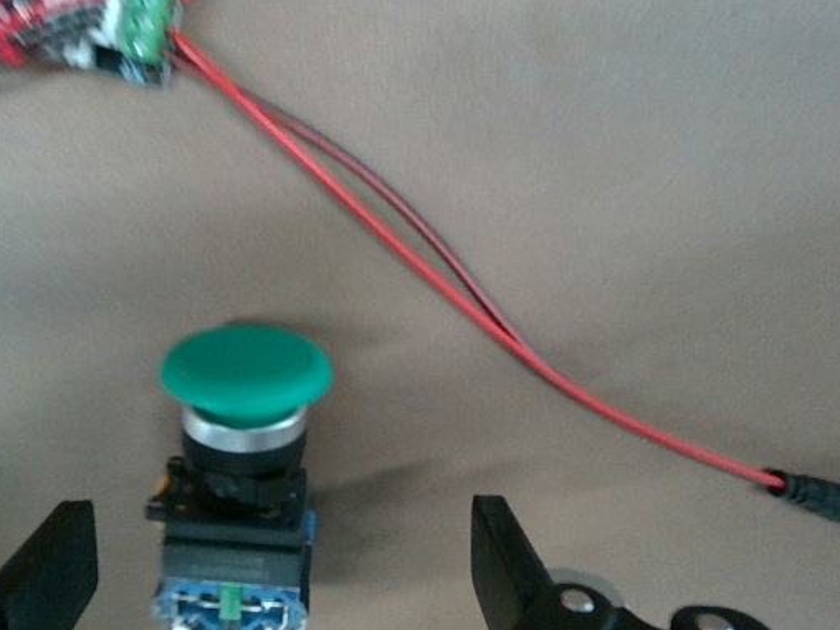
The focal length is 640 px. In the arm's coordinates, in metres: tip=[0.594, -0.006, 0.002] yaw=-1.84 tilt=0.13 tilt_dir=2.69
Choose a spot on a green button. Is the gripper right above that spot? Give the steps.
Green button: pixel (247, 377)
Going straight down, the gripper lands at: (287, 512)
Offset right in the picture: about -0.006 m
Offset up in the picture: about 0.041 m
Picture right, in the arm's axes = (cos(yaw), sin(yaw)) = (cos(-1.84), sin(-1.84)) = (-0.266, -0.964)
Picture up, in the arm's axes = (-sin(yaw), cos(yaw)) = (0.964, -0.266)
Move = offset right * picture right + offset up * picture up = -0.006 * (-0.266, -0.964) + 0.041 * (0.964, -0.266) = (0.041, -0.005) m
Goal = tip + move = (0.594, -0.006) + (0.041, -0.005) = (0.635, -0.011) m
Distance to move = sqrt(0.041^2 + (-0.005)^2) = 0.041 m
Lined up (within 0.02 m)? 0.041 >= 0.02, so no
